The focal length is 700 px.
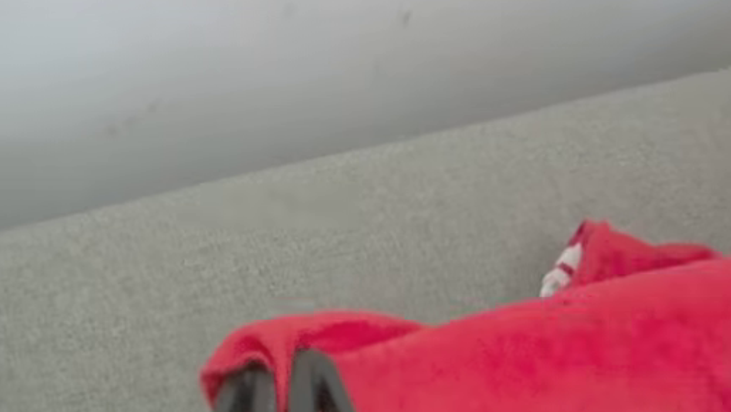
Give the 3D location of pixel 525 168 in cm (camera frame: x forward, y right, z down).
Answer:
(34.7, 7.5, -1.7)

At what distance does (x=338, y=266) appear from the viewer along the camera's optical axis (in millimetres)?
294

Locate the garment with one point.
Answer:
(708,370)

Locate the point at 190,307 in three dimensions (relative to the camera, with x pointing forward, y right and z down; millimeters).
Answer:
(269, -69, 41)

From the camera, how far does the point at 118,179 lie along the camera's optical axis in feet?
1.559

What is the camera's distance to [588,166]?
355 millimetres

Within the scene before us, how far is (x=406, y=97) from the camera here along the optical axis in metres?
0.525

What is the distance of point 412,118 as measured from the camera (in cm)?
54.1

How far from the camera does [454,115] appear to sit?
56.1 cm

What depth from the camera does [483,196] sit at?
0.332 meters

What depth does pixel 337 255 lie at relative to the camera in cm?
29.8
